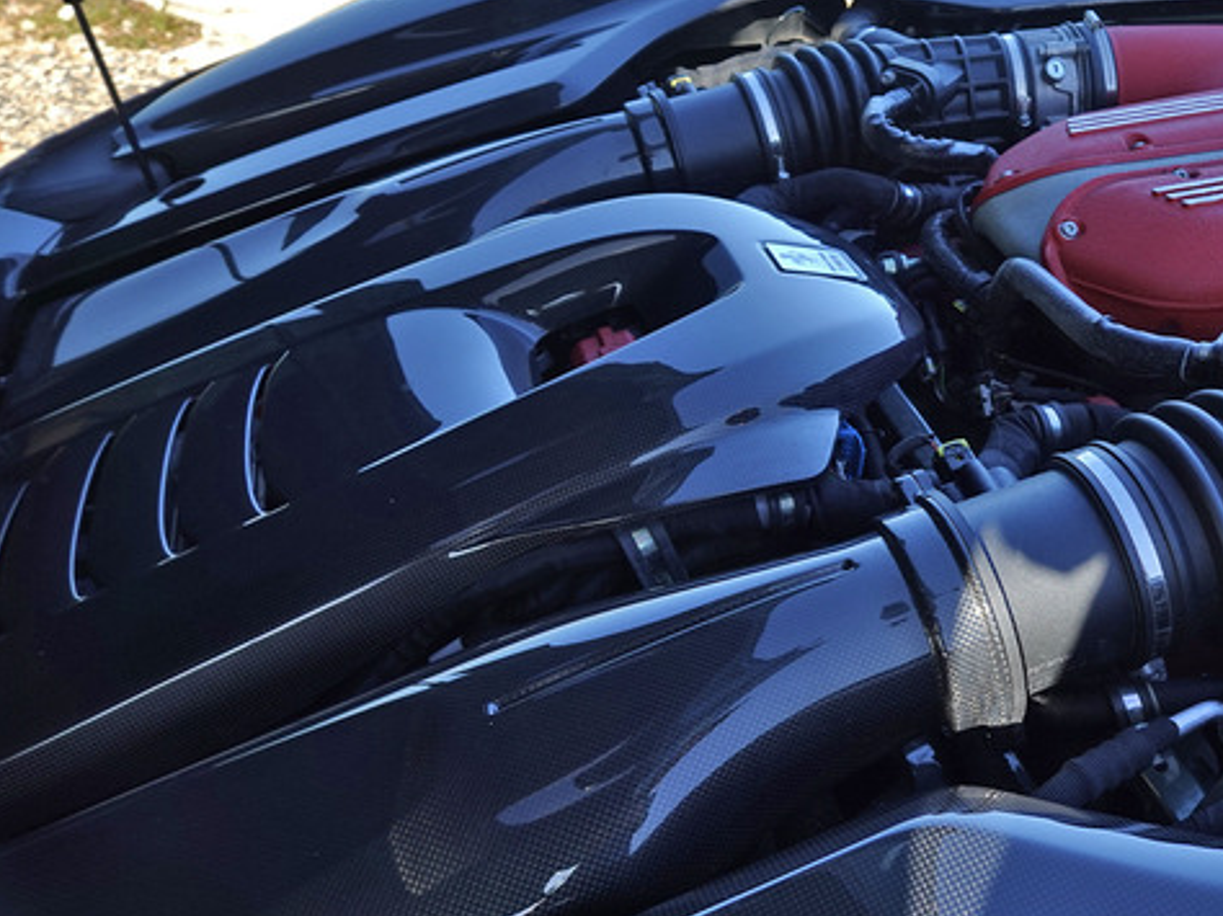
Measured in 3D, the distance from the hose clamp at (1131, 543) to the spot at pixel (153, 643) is 48.5 centimeters.
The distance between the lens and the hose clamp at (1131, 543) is 86.7 centimeters.
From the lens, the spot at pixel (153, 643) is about 88.0 centimeters away.
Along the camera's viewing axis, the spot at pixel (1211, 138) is 120.6 centimeters out.
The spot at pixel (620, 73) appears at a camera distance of 144.4 centimeters.
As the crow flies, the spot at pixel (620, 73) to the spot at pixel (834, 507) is 60.0 centimeters.
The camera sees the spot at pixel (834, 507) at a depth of 96.6 centimeters.
